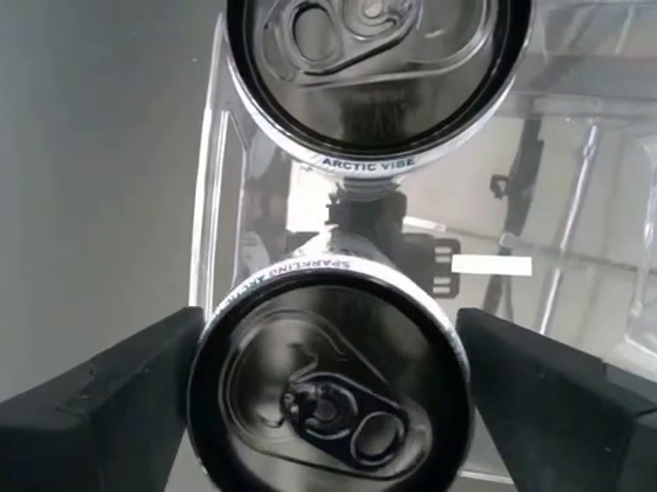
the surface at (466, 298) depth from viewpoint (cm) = 24.4
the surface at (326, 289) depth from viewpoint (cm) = 8.8
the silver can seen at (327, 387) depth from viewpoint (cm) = 8.5
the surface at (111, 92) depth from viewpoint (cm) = 25.7
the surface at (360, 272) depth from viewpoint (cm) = 8.7
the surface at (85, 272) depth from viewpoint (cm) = 26.6
